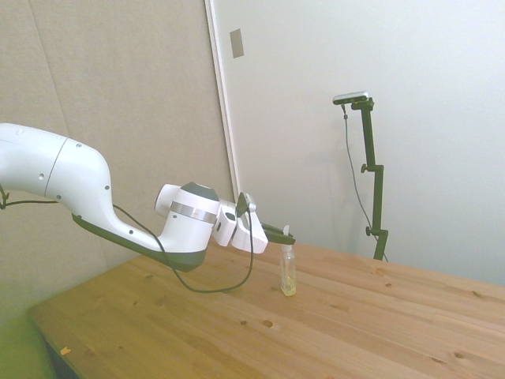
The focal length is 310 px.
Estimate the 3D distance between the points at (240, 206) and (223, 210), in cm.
13.7
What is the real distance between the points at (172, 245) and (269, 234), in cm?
26.4
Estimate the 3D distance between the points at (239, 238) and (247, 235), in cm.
1.8
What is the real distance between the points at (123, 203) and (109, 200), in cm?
2.7
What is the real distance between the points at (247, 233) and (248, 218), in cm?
10.8
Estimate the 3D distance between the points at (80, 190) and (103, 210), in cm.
4.7
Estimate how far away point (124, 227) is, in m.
0.518
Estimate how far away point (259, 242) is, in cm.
68.2
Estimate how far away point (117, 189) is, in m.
0.493
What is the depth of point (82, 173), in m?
0.450
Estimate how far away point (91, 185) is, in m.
0.464
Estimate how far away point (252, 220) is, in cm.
77.8
